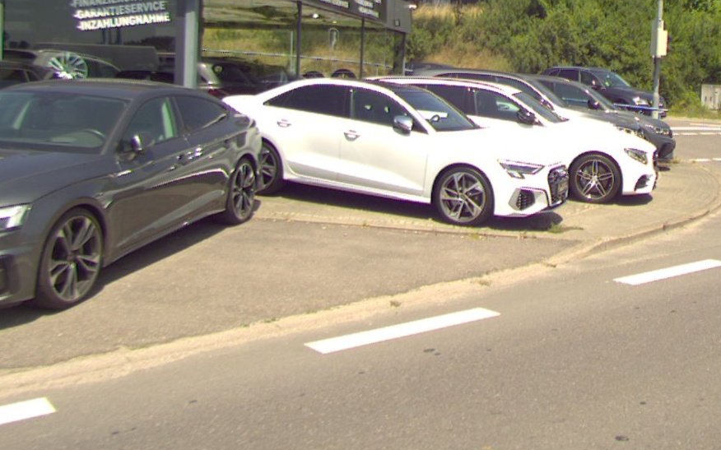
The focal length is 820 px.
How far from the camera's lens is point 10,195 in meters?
5.46

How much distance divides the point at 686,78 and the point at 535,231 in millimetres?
30613

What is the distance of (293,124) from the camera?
9730mm

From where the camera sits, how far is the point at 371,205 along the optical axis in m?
9.82

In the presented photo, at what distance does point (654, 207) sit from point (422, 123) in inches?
144

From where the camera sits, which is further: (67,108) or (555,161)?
(555,161)

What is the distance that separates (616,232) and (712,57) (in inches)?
1223

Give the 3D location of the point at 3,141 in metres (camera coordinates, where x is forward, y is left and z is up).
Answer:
(7.52, 3.00, 0.72)

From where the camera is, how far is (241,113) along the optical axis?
926cm

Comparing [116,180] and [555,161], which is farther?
[555,161]

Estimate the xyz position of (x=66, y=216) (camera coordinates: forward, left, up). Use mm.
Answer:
(5799, 1902, 74)

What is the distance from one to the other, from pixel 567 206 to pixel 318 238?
3.75m

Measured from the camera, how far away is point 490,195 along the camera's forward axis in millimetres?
8690

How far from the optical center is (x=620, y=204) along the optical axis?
35.4 ft

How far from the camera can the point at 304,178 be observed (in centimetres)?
970

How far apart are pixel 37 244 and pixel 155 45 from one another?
18.1 metres

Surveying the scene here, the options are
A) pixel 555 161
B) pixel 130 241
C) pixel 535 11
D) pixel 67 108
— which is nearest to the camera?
pixel 130 241

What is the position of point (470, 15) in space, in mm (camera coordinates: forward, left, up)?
(40814, -5613, 10312)

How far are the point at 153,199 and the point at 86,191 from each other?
32.8 inches

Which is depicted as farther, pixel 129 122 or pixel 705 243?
pixel 705 243

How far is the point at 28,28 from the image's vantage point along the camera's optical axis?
23416mm

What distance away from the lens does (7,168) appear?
19.1ft

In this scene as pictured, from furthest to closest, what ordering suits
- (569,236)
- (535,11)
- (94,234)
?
(535,11), (569,236), (94,234)
